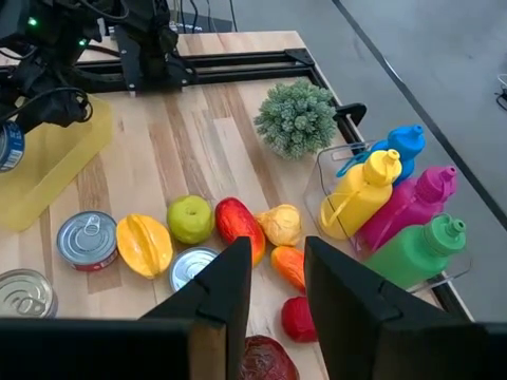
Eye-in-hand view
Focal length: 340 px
Ignore everything else; how wide is the cap near x=382, y=169? Answer: Around 49mm.
What's the green apple's width? Answer: Around 69mm.
Distance of the pink bottle from the lens? Answer: Around 491mm.
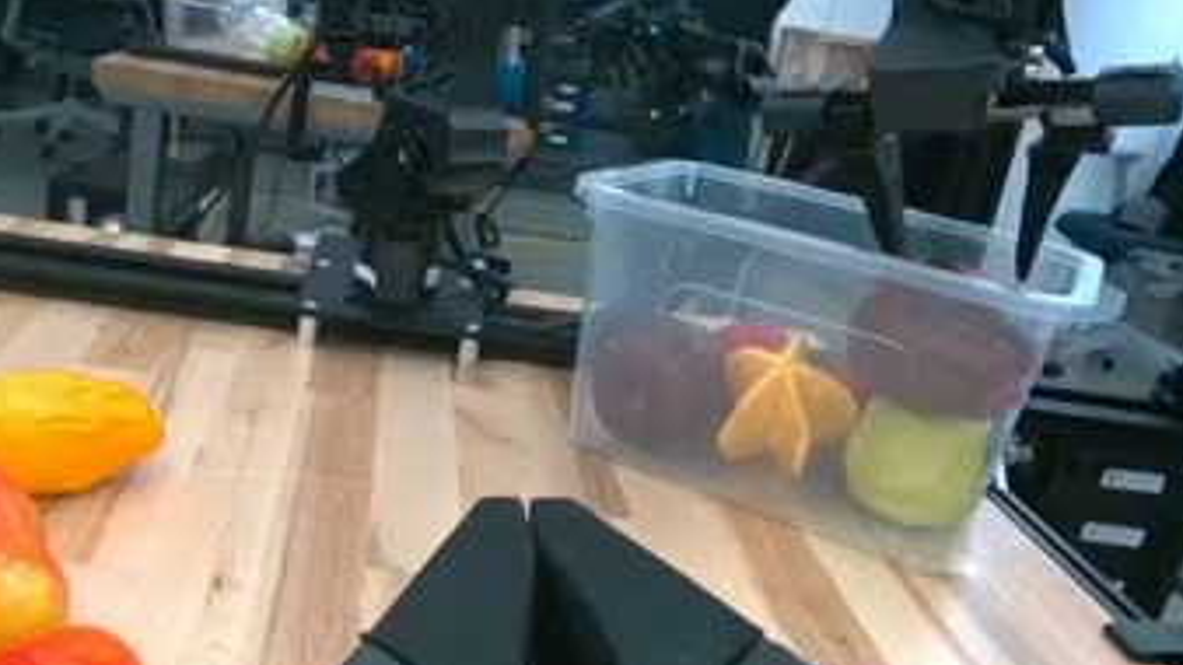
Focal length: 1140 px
Ignore everything else; how wide is the bin near x=803, y=369? Answer: Around 215mm.
Distance of the bin near x=803, y=369 from the lens? Answer: Around 563mm.
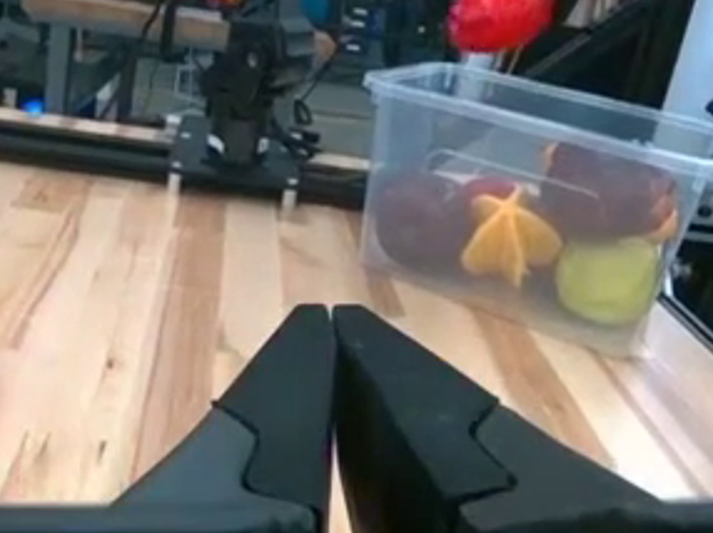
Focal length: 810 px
Distance of the bin near x=539, y=180 from the lens? Answer: Around 552mm.
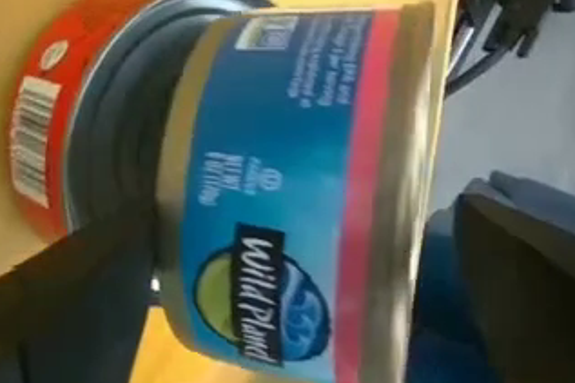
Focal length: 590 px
Distance of the can near x=294, y=169 from the lens? Answer: Around 97mm.
